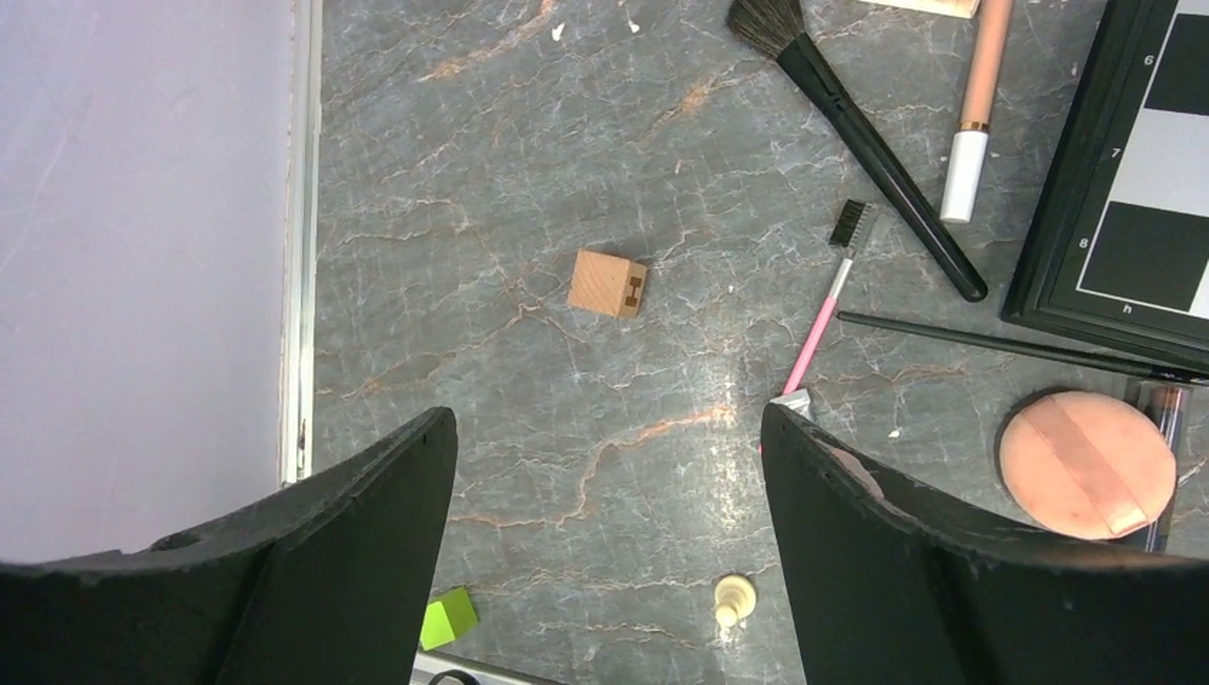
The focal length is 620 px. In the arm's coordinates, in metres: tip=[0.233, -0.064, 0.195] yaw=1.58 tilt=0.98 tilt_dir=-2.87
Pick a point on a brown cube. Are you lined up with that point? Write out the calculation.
Brown cube: at (610, 277)
Spot straight below the gripper: (736, 396)
Error right in the picture: about -0.057 m
Error up in the picture: about 0.061 m
Picture right, in the arm's axes = (cos(yaw), sin(yaw)) = (cos(1.58), sin(1.58)) = (-0.009, 1.000)
Picture up, in the arm's axes = (-sin(yaw), cos(yaw)) = (-1.000, -0.009)
Move = error right * picture right + error up * picture up = -0.057 * (-0.009, 1.000) + 0.061 * (-1.000, -0.009) = (-0.060, -0.058) m
Target = tip + move = (0.233, -0.064) + (-0.060, -0.058) = (0.173, -0.122) m
Distance to move = sqrt((-0.060)^2 + (-0.058)^2) = 0.083 m
Lined up (within 0.02 m)? 0.083 >= 0.02, so no
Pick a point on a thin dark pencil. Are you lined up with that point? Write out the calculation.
Thin dark pencil: at (1131, 367)
Spot straight below the gripper: (736, 396)
Error right in the picture: about 0.168 m
Error up in the picture: about 0.013 m
Picture right, in the arm's axes = (cos(yaw), sin(yaw)) = (cos(1.58), sin(1.58)) = (-0.009, 1.000)
Picture up, in the arm's axes = (-sin(yaw), cos(yaw)) = (-1.000, -0.009)
Move = error right * picture right + error up * picture up = 0.168 * (-0.009, 1.000) + 0.013 * (-1.000, -0.009) = (-0.015, 0.168) m
Target = tip + move = (0.233, -0.064) + (-0.015, 0.168) = (0.218, 0.104) m
Distance to move = sqrt((-0.015)^2 + 0.168^2) = 0.169 m
Lined up (within 0.02 m)? 0.169 >= 0.02, so no
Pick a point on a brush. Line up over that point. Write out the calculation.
Brush: at (762, 32)
Spot straight below the gripper: (736, 396)
Error right in the picture: about 0.020 m
Error up in the picture: about 0.181 m
Picture right, in the arm's axes = (cos(yaw), sin(yaw)) = (cos(1.58), sin(1.58)) = (-0.009, 1.000)
Picture up, in the arm's axes = (-sin(yaw), cos(yaw)) = (-1.000, -0.009)
Move = error right * picture right + error up * picture up = 0.020 * (-0.009, 1.000) + 0.181 * (-1.000, -0.009) = (-0.181, 0.018) m
Target = tip + move = (0.233, -0.064) + (-0.181, 0.018) = (0.052, -0.046) m
Distance to move = sqrt((-0.181)^2 + 0.018^2) = 0.182 m
Already lined up (within 0.02 m)? 0.182 >= 0.02, so no
